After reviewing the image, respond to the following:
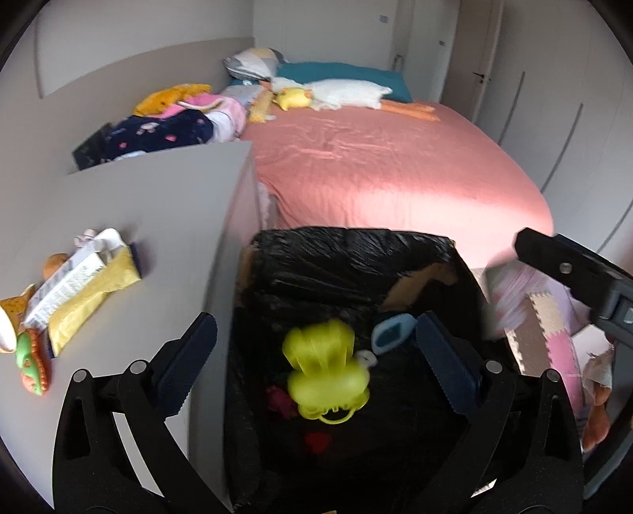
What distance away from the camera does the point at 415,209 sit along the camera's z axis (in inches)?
32.67

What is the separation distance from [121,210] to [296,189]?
586mm

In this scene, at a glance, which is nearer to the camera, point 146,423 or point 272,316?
point 146,423

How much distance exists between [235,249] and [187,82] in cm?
111.0

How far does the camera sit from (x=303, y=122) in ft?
3.580

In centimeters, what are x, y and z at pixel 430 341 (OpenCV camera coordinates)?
(4.8, 3.8, 9.2)

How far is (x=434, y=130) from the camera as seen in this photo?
1.208 m

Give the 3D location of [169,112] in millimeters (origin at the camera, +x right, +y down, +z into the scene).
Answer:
(-419, -394, 505)

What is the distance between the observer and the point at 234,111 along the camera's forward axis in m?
0.786

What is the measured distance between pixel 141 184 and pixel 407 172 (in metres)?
0.864

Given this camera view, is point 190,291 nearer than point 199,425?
No

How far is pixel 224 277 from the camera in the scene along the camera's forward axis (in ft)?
0.763

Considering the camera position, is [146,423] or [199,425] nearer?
[146,423]

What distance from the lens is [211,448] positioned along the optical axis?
13.9 centimetres

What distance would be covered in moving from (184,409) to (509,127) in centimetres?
272.1

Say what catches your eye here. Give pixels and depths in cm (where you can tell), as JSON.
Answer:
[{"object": "blue-grey gadget", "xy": [392, 334], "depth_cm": 43.1}, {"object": "yellow packet", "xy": [91, 296]}, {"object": "black bag", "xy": [356, 253], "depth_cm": 37.0}, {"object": "yellow-green plastic toy", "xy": [326, 371]}, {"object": "grey desk", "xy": [158, 205], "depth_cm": 24.5}, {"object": "green-orange toy", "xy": [34, 367]}]

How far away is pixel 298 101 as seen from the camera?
1193 millimetres

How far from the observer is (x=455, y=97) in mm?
2149
